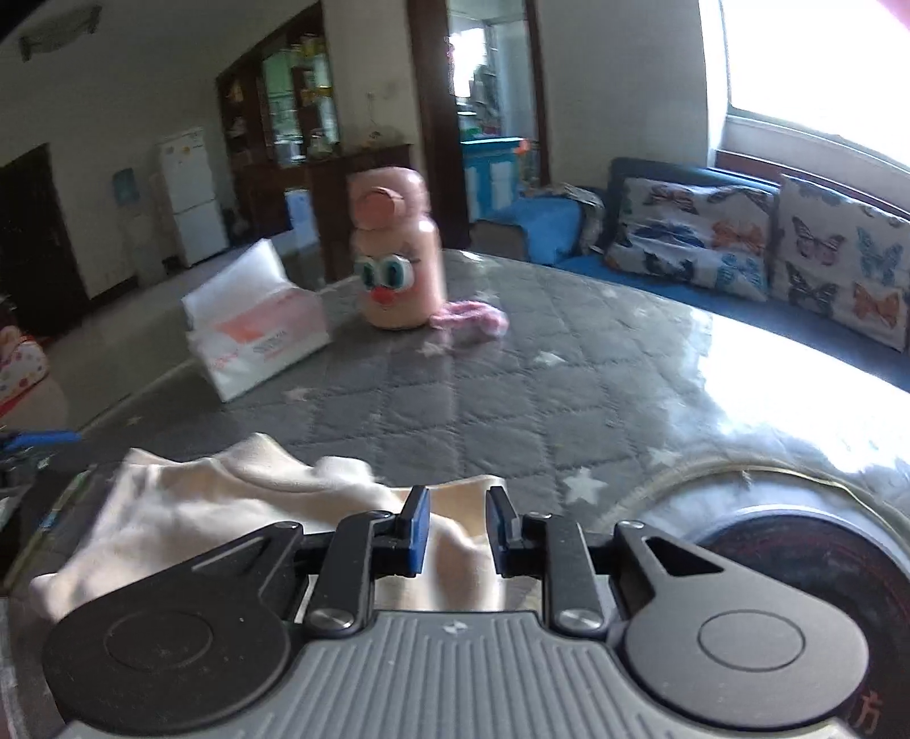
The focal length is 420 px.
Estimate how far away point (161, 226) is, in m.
3.430
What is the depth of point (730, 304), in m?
1.090
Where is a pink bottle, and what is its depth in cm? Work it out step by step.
Position in the image: (396, 247)
Edge pixels: (353, 254), (440, 241)
Size in the image = √((440 − 353)² + (254 − 241)²) = 88 px
Real size ≈ 8.1 cm
Distance from the camera = focal length × real size / size in the image = 420 × 8.1 / 88 = 38.7 cm
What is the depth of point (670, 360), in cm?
32.3
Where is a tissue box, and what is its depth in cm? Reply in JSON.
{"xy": [254, 324], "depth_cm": 33.0}
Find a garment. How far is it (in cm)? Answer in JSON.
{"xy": [165, 511], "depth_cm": 20.4}
